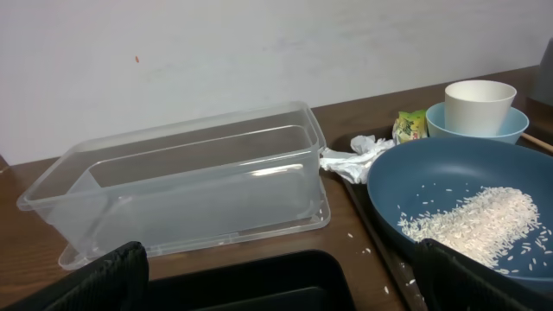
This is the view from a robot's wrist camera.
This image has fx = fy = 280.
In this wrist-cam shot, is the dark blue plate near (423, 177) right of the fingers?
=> Yes.
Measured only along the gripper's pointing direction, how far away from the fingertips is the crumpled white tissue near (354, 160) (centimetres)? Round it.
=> That'd be 25 centimetres.
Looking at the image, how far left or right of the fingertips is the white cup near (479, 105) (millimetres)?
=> 245 millimetres right to line up with the white cup near (479, 105).
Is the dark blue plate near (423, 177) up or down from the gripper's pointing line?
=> In the end effector's frame, the vertical direction toward the dark blue plate near (423, 177) is down.
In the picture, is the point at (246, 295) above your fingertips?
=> No.
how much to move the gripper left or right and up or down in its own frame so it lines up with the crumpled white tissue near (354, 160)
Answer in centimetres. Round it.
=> The alignment correction needed for the crumpled white tissue near (354, 160) in gripper coordinates is 10 centimetres right and 9 centimetres down.
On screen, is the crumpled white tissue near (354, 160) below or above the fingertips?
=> In the shot, the crumpled white tissue near (354, 160) is above the fingertips.
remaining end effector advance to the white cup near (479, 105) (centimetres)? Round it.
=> 26 centimetres from the fingertips.
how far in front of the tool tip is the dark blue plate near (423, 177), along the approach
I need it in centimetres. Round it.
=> Looks like 23 centimetres.
